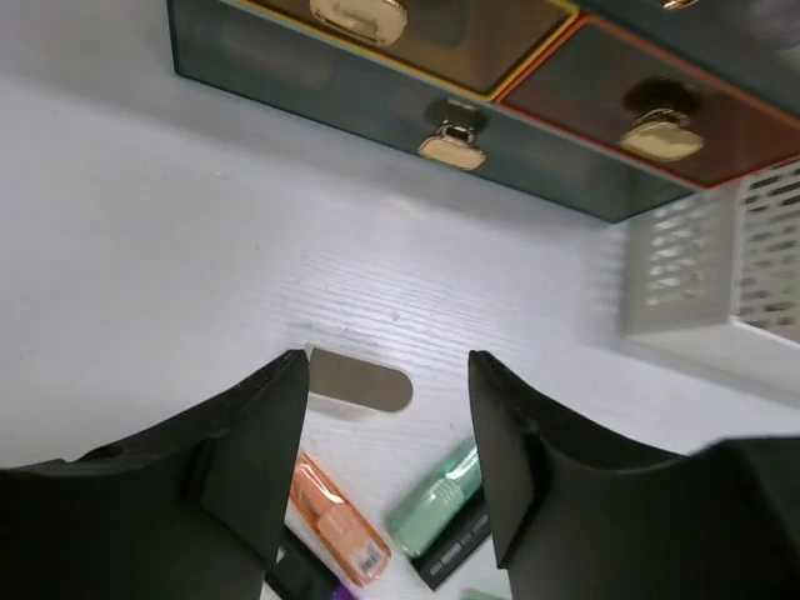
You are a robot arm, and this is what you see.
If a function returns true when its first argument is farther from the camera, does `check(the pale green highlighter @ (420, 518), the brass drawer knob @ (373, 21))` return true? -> yes
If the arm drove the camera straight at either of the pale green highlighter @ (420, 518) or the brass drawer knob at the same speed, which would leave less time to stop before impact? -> the brass drawer knob
